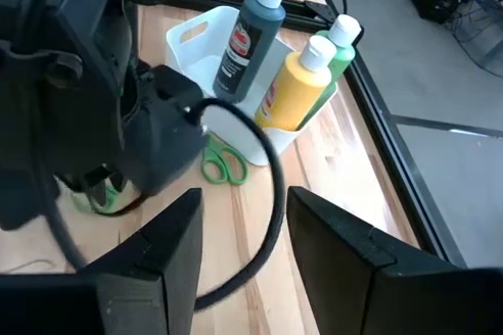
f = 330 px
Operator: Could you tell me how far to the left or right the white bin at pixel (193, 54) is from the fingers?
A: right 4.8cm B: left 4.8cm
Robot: B
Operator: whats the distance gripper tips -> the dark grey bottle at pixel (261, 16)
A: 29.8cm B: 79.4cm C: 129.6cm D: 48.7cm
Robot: A
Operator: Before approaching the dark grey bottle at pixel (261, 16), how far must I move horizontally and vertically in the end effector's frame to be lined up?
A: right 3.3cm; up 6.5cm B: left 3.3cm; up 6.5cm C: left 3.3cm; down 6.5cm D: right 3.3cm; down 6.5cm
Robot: A
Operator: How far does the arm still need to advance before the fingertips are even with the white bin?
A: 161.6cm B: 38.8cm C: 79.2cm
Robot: B
